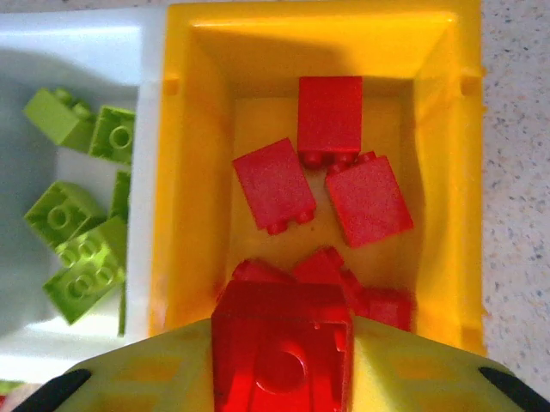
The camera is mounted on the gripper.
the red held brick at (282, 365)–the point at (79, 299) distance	17.5 cm
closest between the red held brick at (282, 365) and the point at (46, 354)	The red held brick at (282, 365)
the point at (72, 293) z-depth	20.5 cm
